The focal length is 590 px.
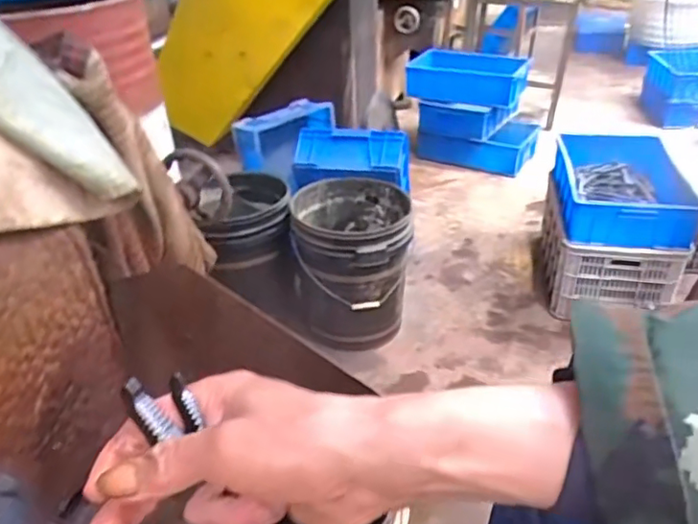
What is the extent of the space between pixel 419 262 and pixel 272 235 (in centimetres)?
79.5

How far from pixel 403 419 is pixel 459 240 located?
2344 mm

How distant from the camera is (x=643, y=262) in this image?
190.3 centimetres

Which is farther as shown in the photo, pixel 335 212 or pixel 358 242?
pixel 335 212

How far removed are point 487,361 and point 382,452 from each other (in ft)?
5.54

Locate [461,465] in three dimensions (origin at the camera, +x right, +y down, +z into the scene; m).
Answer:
(0.051, 0.092, 0.269)

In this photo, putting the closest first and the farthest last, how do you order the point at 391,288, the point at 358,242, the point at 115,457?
the point at 115,457 → the point at 358,242 → the point at 391,288

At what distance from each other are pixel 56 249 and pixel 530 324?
1.77 meters

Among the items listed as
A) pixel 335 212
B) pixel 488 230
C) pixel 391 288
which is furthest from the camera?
pixel 488 230

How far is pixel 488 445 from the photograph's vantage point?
0.27 meters

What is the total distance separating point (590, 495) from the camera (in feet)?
0.88

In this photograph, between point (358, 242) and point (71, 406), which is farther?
point (358, 242)

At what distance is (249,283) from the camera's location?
1854 mm

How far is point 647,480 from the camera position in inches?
9.79

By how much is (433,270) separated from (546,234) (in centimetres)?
50.3

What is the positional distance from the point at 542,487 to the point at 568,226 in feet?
5.66

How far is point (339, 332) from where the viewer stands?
6.399 ft

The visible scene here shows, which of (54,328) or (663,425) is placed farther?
(54,328)

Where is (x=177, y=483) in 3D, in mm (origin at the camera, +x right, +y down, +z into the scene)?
(-77, 100, 268)

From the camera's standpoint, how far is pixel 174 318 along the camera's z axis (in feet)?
1.70

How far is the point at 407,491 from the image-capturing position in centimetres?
27.1

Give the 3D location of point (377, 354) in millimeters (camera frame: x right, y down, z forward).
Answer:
(92, 302, 1934)

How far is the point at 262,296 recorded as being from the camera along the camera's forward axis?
1880 millimetres
